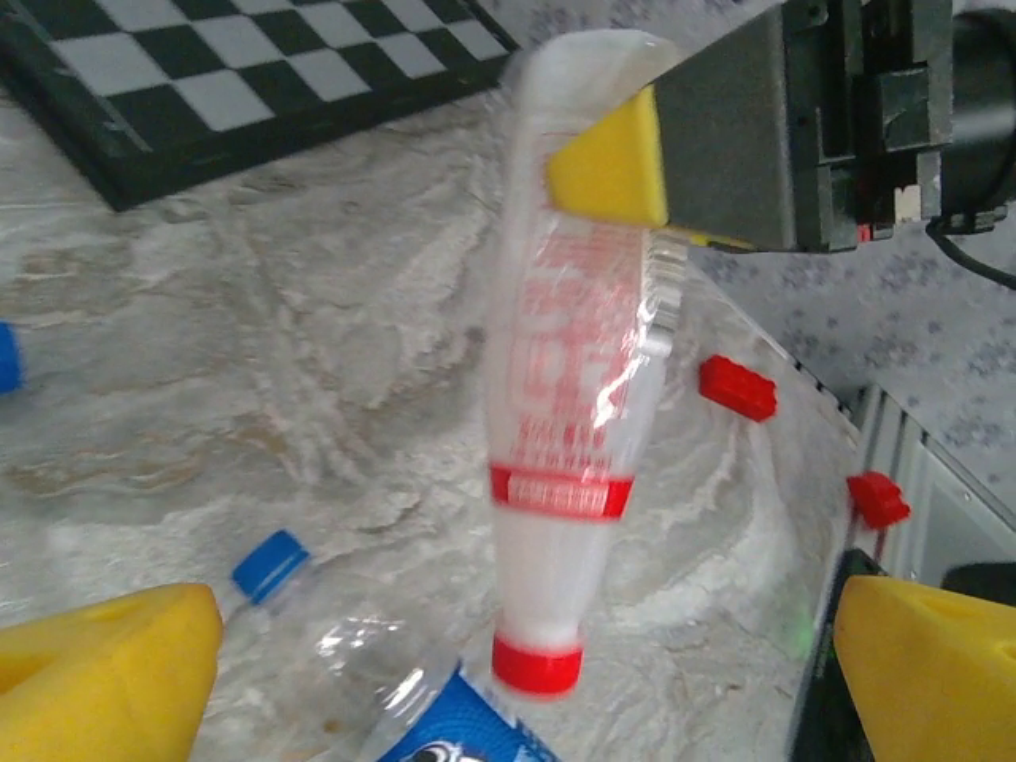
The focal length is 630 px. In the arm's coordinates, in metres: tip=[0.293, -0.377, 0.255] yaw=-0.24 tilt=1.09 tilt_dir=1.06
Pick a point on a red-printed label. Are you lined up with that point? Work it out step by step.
Red-printed label: pixel (548, 492)
Going straight down, the gripper lands at: (283, 727)
Offset right in the picture: about 0.041 m
Offset up in the picture: about 0.054 m
Picture right, in the arm's axes = (cos(yaw), sin(yaw)) = (cos(-0.24), sin(-0.24)) = (0.971, -0.238)
Picture up, in the arm's axes = (-sin(yaw), cos(yaw)) = (0.238, 0.971)
Move = offset right * picture right + offset up * picture up = 0.041 * (0.971, -0.238) + 0.054 * (0.238, 0.971) = (0.053, 0.043) m
Target = tip + move = (0.293, -0.377) + (0.053, 0.043) = (0.346, -0.334) m
Length of the move = sqrt(0.053^2 + 0.043^2) = 0.068 m
Lined up (within 0.02 m)? 0.068 >= 0.02, so no
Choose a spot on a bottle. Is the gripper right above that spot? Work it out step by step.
Bottle: pixel (361, 681)
Going straight down, the gripper lands at: (283, 727)
Offset right in the picture: about 0.032 m
Offset up in the picture: about 0.021 m
Picture right, in the arm's axes = (cos(yaw), sin(yaw)) = (cos(-0.24), sin(-0.24)) = (0.971, -0.238)
Picture up, in the arm's axes = (-sin(yaw), cos(yaw)) = (0.238, 0.971)
Move = offset right * picture right + offset up * picture up = 0.032 * (0.971, -0.238) + 0.021 * (0.238, 0.971) = (0.036, 0.013) m
Target = tip + move = (0.293, -0.377) + (0.036, 0.013) = (0.329, -0.364) m
Length of the move = sqrt(0.036^2 + 0.013^2) = 0.038 m
Lined up (within 0.02 m)? 0.038 >= 0.02, so no
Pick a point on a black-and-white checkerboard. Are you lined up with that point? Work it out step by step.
Black-and-white checkerboard: pixel (143, 80)
Going straight down, the gripper lands at: (283, 727)
Offset right in the picture: about -0.146 m
Offset up in the picture: about 0.306 m
Picture right, in the arm's axes = (cos(yaw), sin(yaw)) = (cos(-0.24), sin(-0.24)) = (0.971, -0.238)
Picture up, in the arm's axes = (-sin(yaw), cos(yaw)) = (0.238, 0.971)
Move = offset right * picture right + offset up * picture up = -0.146 * (0.971, -0.238) + 0.306 * (0.238, 0.971) = (-0.069, 0.332) m
Target = tip + move = (0.293, -0.377) + (-0.069, 0.332) = (0.224, -0.045) m
Length of the move = sqrt((-0.069)^2 + 0.332^2) = 0.339 m
Lined up (within 0.02 m)? 0.339 >= 0.02, so no
